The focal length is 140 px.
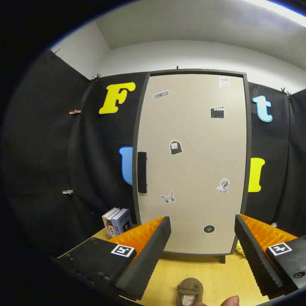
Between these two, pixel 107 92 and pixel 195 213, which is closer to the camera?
pixel 195 213

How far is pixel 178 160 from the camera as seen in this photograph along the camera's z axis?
440 millimetres

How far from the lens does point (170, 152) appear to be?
1.484ft

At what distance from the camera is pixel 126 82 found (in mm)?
994

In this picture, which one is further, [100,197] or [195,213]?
[100,197]

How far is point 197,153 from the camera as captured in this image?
42.0 centimetres

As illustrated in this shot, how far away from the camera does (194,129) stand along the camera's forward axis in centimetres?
43.0

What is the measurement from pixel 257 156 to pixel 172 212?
814 millimetres

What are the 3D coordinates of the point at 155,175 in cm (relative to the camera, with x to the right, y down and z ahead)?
(0.6, 8.6, 46.3)

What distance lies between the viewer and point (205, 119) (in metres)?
0.42

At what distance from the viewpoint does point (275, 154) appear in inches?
29.00

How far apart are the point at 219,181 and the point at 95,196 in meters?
1.00

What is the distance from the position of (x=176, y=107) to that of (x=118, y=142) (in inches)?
24.56

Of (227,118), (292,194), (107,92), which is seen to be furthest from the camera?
(107,92)

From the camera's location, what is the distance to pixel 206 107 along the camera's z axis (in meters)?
0.42

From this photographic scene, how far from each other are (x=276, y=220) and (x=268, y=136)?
862mm

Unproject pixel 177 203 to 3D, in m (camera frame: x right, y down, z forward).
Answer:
(0.072, 0.194, 0.429)
